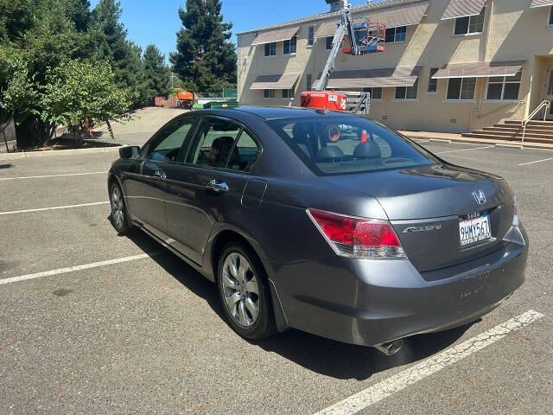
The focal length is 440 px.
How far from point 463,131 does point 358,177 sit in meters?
22.8

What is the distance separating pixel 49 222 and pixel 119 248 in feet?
5.73

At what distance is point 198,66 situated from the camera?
2104 inches

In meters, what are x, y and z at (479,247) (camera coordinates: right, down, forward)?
(1.29, 0.25, 2.76)

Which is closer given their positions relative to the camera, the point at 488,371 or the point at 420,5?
the point at 488,371

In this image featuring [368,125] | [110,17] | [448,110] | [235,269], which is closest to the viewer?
[235,269]

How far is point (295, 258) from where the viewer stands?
8.63 feet

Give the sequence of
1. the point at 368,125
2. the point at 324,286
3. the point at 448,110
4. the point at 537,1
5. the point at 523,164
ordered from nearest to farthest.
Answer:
the point at 324,286 → the point at 368,125 → the point at 523,164 → the point at 537,1 → the point at 448,110

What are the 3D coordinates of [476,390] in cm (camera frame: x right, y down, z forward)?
(121, 111, 264)

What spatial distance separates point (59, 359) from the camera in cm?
295

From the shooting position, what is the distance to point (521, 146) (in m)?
17.9

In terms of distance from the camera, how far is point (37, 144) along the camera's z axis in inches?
623

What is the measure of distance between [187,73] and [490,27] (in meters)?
41.1

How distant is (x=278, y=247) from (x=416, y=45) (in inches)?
988

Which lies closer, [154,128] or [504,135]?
[504,135]

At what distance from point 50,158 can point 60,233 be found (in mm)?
8443

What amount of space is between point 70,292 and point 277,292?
7.33ft

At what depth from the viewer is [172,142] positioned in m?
4.31

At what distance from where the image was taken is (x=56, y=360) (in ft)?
9.62

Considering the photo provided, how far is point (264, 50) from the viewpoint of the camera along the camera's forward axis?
118 ft

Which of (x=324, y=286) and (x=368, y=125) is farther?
(x=368, y=125)

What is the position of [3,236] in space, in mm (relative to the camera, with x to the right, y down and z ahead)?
(-3489, 370, 5582)

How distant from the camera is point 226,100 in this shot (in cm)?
4453
